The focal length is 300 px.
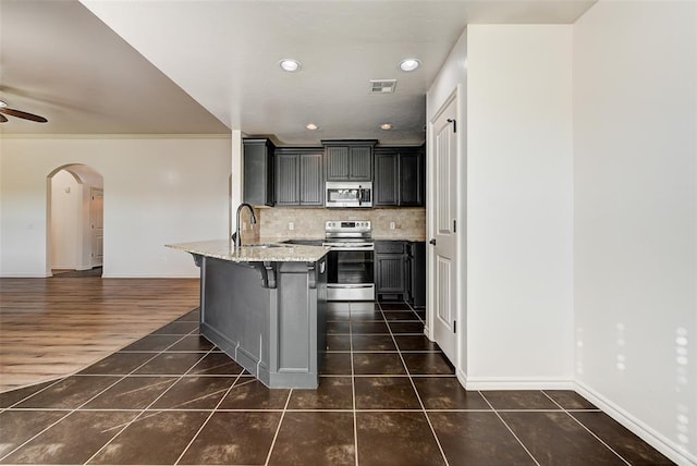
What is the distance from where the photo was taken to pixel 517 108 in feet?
6.33

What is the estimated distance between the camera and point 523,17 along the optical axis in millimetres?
1860

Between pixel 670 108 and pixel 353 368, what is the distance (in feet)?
7.60

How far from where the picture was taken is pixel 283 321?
1.99m

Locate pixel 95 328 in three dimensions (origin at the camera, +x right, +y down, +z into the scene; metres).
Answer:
(-2.66, 1.00, 3.12)

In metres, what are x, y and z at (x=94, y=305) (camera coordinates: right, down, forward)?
(-3.43, 0.98, 4.00)

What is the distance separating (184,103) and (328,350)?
4.14 metres

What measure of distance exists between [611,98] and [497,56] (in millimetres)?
699

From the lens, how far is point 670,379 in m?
1.34

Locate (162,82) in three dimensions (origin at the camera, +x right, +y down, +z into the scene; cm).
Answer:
(-232, -189, 370)

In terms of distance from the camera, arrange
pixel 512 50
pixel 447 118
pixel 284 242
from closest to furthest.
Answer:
pixel 512 50, pixel 447 118, pixel 284 242

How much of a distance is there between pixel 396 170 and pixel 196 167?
4.05 metres

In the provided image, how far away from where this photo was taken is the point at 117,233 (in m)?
5.94

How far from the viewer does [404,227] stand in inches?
197

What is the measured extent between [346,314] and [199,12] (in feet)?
10.3

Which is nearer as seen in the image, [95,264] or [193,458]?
[193,458]

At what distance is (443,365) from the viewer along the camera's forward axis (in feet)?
7.48

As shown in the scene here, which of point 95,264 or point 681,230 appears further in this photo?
point 95,264

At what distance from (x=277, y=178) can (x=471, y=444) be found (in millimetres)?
4148

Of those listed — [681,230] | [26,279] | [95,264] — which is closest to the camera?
[681,230]

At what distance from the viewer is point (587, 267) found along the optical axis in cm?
181

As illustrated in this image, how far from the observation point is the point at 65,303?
13.4 ft

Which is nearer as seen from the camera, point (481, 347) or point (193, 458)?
point (193, 458)
